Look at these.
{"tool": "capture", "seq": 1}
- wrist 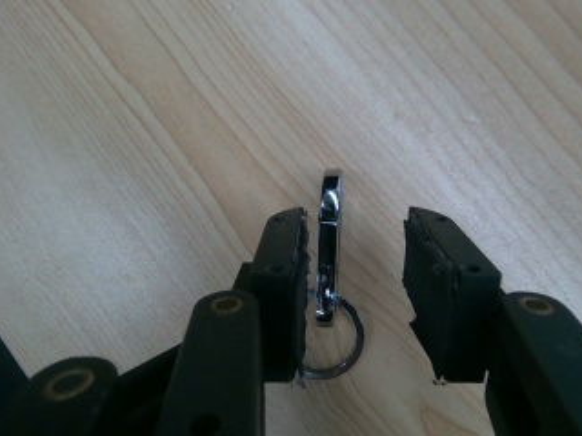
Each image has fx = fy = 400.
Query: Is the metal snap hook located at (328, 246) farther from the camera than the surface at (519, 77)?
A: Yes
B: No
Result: B
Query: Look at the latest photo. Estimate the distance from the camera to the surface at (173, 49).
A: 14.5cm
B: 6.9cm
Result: A
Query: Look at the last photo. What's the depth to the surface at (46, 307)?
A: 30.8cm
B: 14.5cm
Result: B
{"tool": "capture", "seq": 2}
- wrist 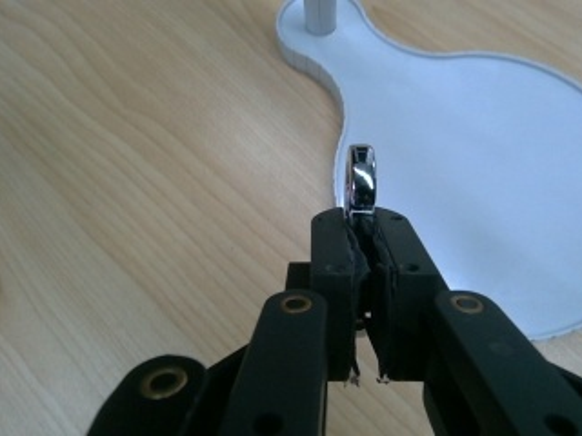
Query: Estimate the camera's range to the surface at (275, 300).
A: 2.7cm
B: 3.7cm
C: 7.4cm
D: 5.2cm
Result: C
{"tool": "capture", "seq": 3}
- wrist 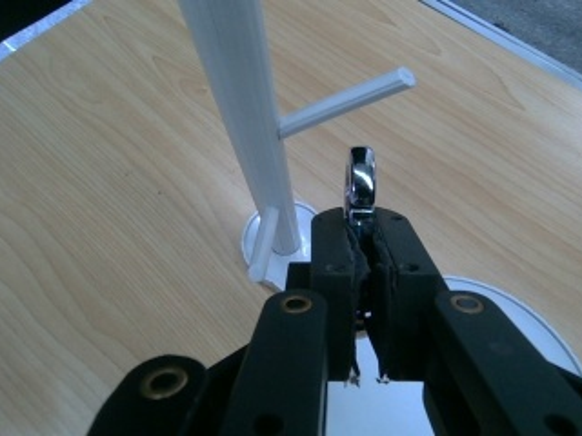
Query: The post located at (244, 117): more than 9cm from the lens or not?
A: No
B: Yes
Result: B
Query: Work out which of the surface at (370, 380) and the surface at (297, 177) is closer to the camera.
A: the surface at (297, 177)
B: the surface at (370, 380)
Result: B
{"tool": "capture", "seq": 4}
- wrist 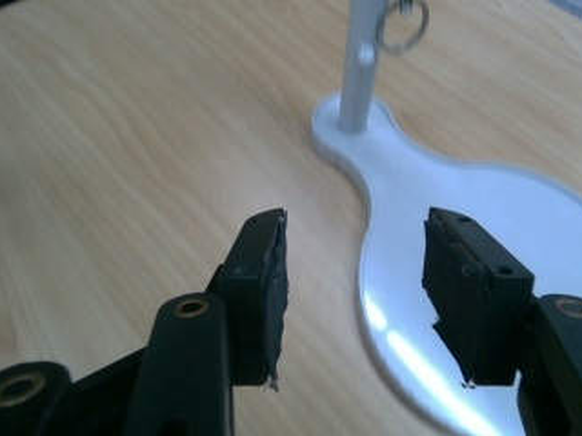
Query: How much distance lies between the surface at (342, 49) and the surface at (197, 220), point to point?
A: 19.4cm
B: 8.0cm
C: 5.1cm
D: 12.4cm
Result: A
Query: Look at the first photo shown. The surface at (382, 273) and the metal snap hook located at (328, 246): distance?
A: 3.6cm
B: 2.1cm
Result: A
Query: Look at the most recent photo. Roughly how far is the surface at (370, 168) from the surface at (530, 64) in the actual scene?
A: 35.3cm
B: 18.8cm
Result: B
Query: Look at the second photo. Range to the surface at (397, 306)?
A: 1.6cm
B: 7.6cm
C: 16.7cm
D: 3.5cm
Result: B
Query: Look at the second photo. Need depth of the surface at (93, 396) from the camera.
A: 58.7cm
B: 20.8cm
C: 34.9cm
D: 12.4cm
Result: B
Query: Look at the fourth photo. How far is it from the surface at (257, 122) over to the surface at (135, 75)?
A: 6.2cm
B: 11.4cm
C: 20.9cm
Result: B
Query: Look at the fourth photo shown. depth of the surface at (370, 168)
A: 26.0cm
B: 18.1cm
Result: A
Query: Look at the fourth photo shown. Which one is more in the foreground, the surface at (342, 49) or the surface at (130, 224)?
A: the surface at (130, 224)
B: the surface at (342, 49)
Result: A
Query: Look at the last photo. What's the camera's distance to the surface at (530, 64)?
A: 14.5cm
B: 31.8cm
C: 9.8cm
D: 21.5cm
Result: B
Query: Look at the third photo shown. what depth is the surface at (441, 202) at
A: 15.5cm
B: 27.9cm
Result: B
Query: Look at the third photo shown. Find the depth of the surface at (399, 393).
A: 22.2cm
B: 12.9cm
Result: A
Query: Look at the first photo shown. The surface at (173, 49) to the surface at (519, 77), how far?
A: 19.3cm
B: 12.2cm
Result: B
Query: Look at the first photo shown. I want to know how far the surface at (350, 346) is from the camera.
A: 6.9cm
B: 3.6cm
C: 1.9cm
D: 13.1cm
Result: D
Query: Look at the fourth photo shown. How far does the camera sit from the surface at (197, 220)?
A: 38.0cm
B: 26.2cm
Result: B
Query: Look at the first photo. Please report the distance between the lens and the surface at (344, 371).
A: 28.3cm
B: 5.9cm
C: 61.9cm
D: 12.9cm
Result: D
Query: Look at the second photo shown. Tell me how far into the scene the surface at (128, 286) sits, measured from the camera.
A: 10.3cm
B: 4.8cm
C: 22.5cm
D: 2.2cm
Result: C
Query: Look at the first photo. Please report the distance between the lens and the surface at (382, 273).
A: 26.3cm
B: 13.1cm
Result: B
